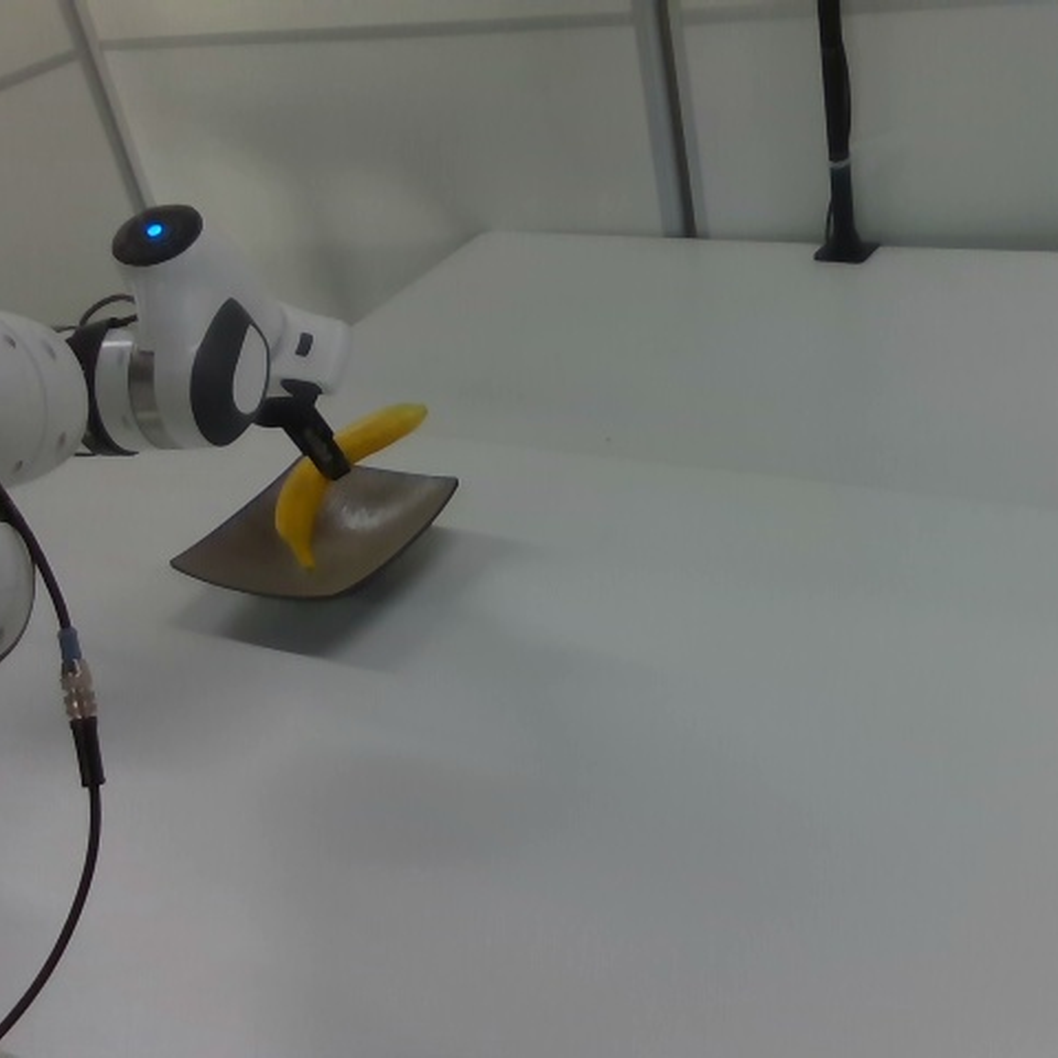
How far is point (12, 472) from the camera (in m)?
0.766
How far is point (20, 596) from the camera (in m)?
0.663
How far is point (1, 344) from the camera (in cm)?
74.9
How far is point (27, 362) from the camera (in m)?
0.762
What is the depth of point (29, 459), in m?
0.773
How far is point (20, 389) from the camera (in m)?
0.749
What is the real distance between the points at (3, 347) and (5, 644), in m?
0.187
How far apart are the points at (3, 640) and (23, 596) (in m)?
0.023
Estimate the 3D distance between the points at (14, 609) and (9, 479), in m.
0.145
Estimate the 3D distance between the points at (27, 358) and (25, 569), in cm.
15.8
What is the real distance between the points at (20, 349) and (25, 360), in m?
0.007
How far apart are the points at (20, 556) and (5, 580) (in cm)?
2.1
